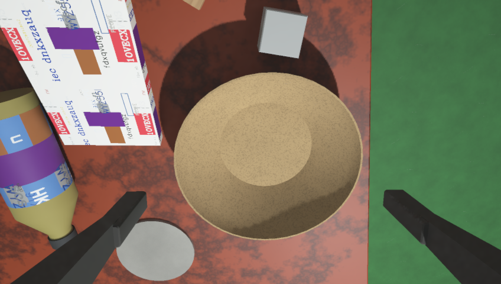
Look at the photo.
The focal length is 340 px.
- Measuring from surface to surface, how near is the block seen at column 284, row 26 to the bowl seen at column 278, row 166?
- roughly 0.7 inches
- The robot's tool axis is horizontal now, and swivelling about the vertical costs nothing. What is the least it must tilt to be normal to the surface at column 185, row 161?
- roughly 37 degrees
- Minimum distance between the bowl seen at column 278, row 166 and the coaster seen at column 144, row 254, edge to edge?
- roughly 3.1 inches
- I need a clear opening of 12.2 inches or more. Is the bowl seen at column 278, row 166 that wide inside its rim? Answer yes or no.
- no
